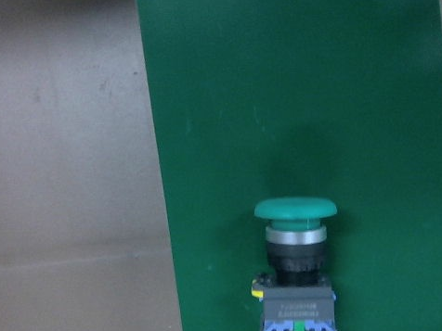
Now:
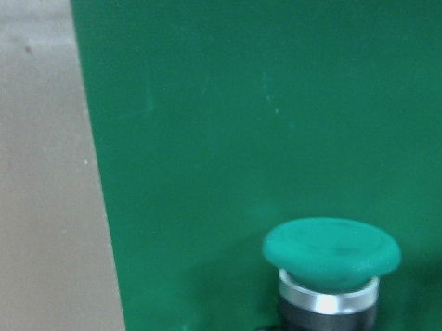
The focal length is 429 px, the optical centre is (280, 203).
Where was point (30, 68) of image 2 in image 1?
[137, 265]
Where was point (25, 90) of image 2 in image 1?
[134, 279]
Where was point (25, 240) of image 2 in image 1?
out of view
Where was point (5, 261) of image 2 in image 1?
out of view
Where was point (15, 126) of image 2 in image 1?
[126, 302]
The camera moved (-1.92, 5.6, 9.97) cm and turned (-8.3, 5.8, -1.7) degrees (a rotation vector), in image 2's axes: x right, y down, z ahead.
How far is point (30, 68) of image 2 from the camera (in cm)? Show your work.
In image 1: (137, 265)
Lens distortion: small
Without the rotation = (137, 265) rotated by (8.3, -5.8, 1.7) degrees = (88, 199)
Shift in y = 199 - 68 = 131 px
Pixels from centre = 199 - 203 = -4 px
Depth = (focal length * move down - pixels from centre * move ahead) / shift = (429 * 5.6 - (-4) * 9.97) / 131 = (2402.4 - (-39.88)) / 131 = 2442.28 / 131 = 18.6 cm
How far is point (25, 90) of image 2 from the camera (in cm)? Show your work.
In image 1: (134, 279)
Lens distortion: small
Without the rotation = (134, 279) rotated by (8.3, -5.8, 1.7) degrees = (85, 213)
Shift in y = 213 - 90 = 123 px
Pixels from centre = 213 - 203 = 10 px
Depth = (focal length * move down - pixels from centre * move ahead) / shift = (429 * 5.6 - 10 * 9.97) / 123 = (2402.4 - 99.7) / 123 = 2302.7 / 123 = 18.7 cm
